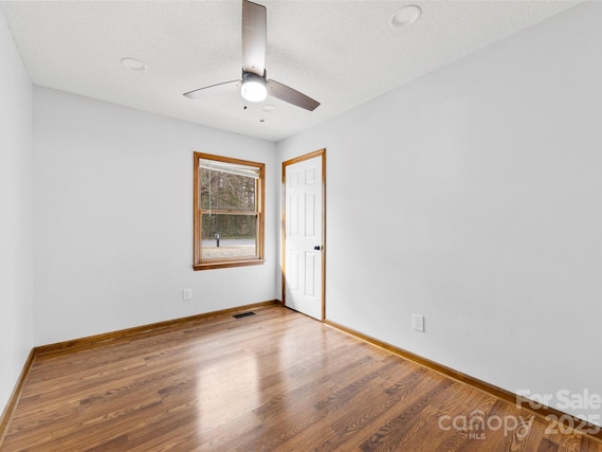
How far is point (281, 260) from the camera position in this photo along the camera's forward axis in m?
4.29

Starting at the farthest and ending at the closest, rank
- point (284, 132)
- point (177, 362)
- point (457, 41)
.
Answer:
point (284, 132) > point (177, 362) > point (457, 41)

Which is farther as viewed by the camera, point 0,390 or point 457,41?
point 457,41

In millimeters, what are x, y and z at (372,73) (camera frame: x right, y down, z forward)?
(625, -1342, 2507)

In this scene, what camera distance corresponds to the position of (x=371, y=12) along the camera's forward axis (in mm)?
1789

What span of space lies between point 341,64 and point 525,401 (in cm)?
283

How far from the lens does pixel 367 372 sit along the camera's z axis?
243 centimetres

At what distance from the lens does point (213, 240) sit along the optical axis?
3880mm

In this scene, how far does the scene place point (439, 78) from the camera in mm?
2461

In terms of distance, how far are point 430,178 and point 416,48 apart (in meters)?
1.02

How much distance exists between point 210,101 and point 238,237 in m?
1.93

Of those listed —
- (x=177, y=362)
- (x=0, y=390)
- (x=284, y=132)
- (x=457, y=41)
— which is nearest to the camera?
(x=0, y=390)

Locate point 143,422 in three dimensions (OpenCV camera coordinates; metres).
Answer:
(-1.00, 1.25, 1.73)

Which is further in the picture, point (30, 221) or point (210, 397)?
point (30, 221)

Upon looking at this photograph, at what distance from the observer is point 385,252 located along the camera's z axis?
287cm

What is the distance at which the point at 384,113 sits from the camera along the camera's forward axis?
2892mm

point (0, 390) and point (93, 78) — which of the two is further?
point (93, 78)

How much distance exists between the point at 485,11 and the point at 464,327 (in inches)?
87.2

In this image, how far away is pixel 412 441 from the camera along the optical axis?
1.67 metres

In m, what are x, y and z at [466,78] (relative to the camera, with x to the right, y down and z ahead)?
(1.30, -1.17, 2.30)

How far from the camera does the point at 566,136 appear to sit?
72.1 inches

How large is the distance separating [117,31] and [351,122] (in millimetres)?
2286

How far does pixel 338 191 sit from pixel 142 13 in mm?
2390
